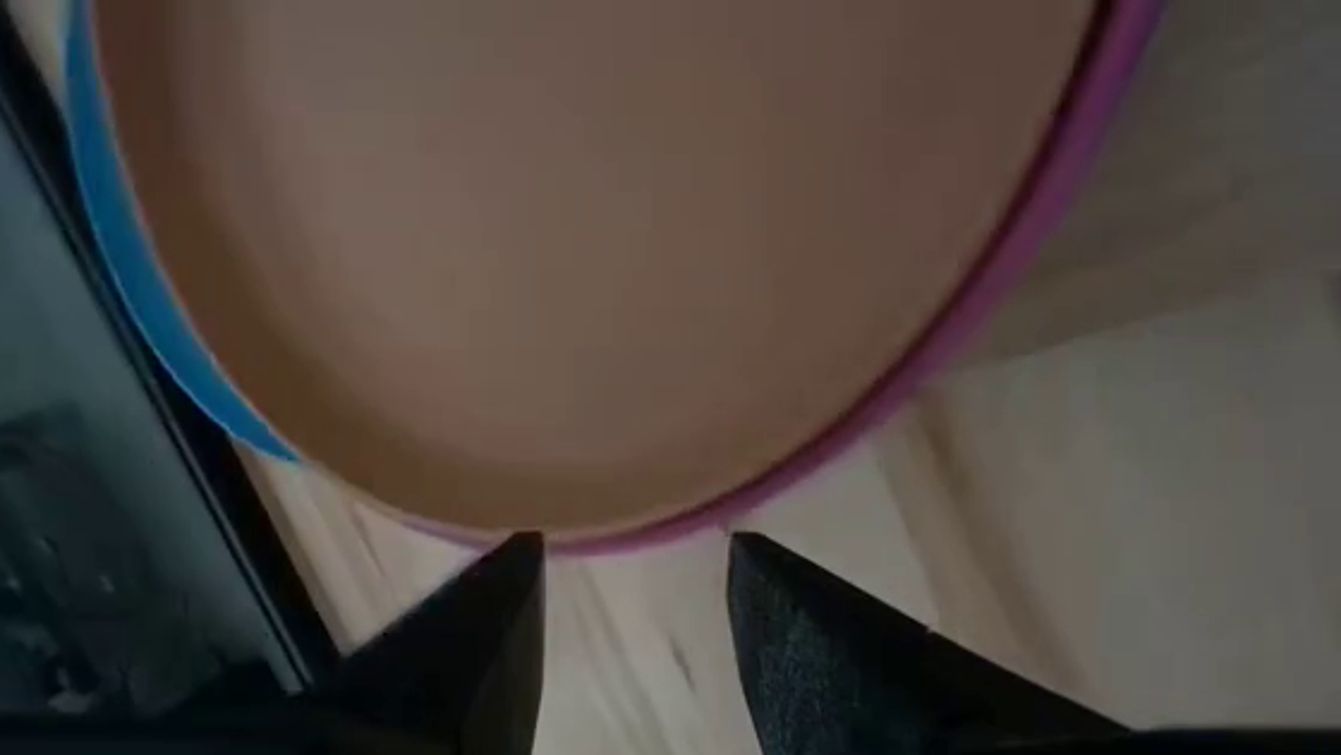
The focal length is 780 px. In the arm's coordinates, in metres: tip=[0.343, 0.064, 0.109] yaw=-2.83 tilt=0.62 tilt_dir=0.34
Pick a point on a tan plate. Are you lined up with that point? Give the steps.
Tan plate: pixel (566, 236)
Spot straight below the gripper: (754, 489)
Offset right in the image ~ -0.057 m
Offset up in the image ~ 0.037 m
Image right, in the arm's axes = (cos(yaw), sin(yaw)) = (cos(-2.83), sin(-2.83)) = (-0.952, -0.307)
Image up, in the arm's axes = (-sin(yaw), cos(yaw)) = (0.307, -0.952)
Move = offset right * image right + offset up * image up = -0.057 * (-0.952, -0.307) + 0.037 * (0.307, -0.952) = (0.066, -0.018) m
New position = tip + move = (0.343, 0.064) + (0.066, -0.018) = (0.409, 0.046) m
Length of the move = sqrt(0.066**2 + (-0.018)**2) = 0.068 m
Lined up (within 0.02 m)? 0.068 >= 0.02, so no
